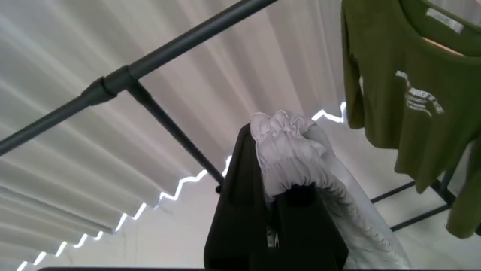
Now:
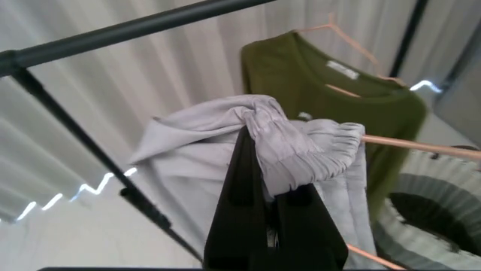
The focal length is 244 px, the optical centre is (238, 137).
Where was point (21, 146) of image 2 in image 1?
[110, 164]
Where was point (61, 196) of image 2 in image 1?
[145, 205]
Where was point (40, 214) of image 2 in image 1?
[132, 224]
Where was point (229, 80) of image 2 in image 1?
[285, 68]
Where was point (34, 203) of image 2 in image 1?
[125, 214]
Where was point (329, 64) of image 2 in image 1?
[430, 12]
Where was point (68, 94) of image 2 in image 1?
[141, 111]
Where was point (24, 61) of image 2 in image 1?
[136, 73]
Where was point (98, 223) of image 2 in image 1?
[182, 227]
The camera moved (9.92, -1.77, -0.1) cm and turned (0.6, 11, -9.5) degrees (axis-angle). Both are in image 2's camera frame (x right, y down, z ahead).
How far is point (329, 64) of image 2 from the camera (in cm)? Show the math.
Same point in image 1: (430, 12)
Lens distortion: small
With the camera's turn undone = (430, 12) rotated by (-0.6, -11, 9.5) degrees = (378, 56)
Disparity in x = 378 - 329 = 49 px
Pixels from centre = 378 - 238 = 140 px
Depth = (focal length × move right - pixels from centre × move ahead) / disparity = (244 × 9.92 - 140 × (-0.1)) / 49 = (2420.48 - (-14)) / 49 = 2434.48 / 49 = 49.7 cm
